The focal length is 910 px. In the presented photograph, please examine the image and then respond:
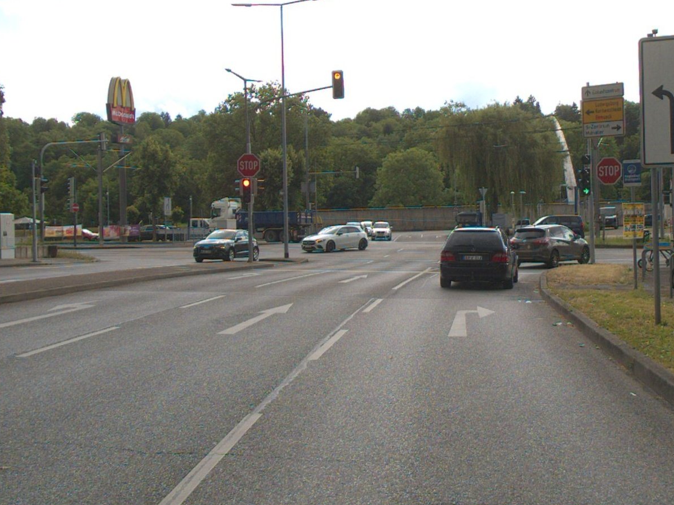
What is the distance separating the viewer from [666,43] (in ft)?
37.1

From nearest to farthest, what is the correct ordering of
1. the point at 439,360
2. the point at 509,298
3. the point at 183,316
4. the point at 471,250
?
1. the point at 439,360
2. the point at 183,316
3. the point at 509,298
4. the point at 471,250

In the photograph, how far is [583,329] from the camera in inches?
496

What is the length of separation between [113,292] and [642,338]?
13.0 meters

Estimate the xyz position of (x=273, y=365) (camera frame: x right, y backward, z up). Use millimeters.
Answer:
(-656, -9728, -1131)

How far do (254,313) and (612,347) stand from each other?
21.2 ft

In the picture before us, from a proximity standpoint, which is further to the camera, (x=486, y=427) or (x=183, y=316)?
(x=183, y=316)

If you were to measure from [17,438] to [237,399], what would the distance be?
188cm

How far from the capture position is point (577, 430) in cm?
666

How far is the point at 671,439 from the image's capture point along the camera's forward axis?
634 cm

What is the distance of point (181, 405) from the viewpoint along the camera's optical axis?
764 cm

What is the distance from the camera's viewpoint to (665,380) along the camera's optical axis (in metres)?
8.00

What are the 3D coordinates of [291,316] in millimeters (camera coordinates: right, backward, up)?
(-712, -14620, -969)

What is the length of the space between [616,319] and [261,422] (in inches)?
267

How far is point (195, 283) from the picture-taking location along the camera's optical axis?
22.9m

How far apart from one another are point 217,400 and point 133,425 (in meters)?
0.99

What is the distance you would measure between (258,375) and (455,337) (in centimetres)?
359

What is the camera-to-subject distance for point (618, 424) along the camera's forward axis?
6.77 meters

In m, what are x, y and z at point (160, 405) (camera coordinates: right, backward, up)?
(-1.45, -7.70, -1.20)

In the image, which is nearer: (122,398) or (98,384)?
(122,398)

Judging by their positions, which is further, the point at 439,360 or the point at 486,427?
the point at 439,360

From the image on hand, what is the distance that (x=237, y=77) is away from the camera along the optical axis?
62910 mm

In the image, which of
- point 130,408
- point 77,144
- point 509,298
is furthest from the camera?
point 77,144
